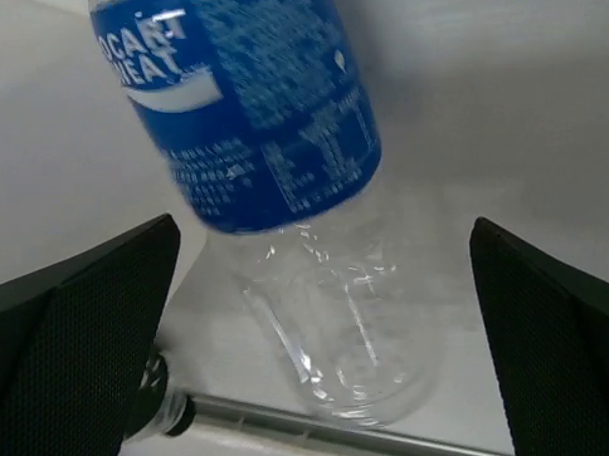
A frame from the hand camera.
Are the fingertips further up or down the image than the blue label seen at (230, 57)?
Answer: down
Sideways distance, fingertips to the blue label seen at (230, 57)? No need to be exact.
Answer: 19 millimeters to the left
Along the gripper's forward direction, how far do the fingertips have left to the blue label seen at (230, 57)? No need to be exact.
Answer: 7 millimeters
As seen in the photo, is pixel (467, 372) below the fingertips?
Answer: yes
